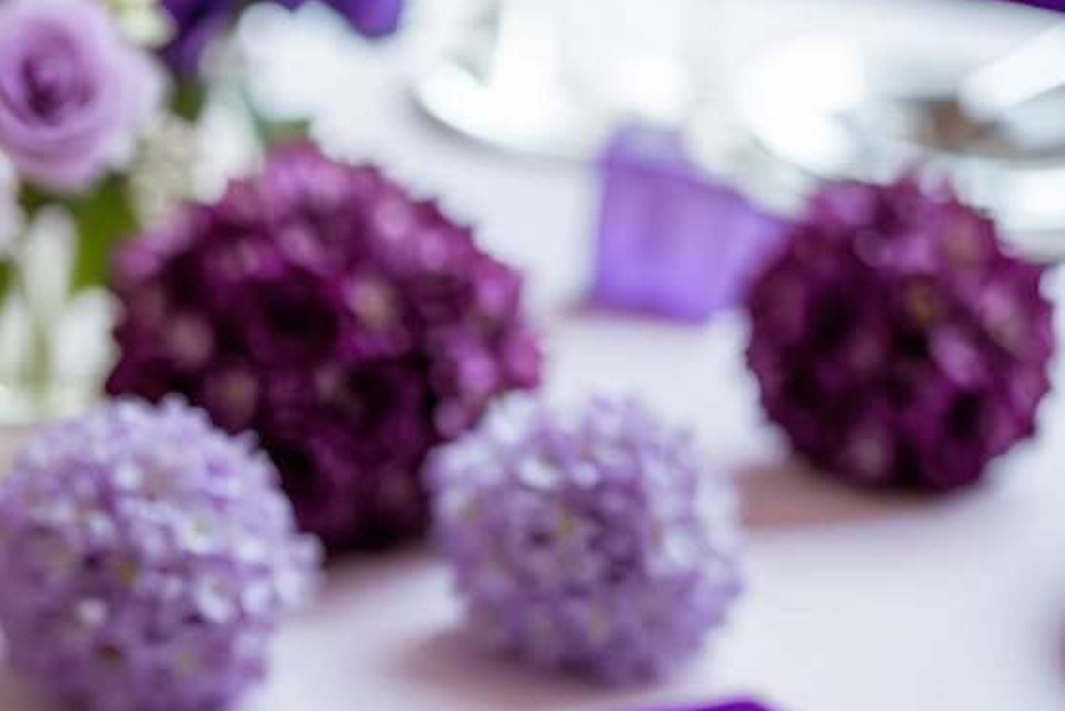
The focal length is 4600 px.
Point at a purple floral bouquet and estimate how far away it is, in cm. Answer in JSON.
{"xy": [100, 46], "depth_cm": 130.8}
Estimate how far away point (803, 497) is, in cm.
135.9
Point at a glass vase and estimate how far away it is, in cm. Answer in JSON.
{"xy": [6, 328], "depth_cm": 138.1}
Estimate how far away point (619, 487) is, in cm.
121.4
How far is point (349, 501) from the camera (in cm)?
128.3
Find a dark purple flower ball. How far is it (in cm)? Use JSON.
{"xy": [326, 332], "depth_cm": 127.7}
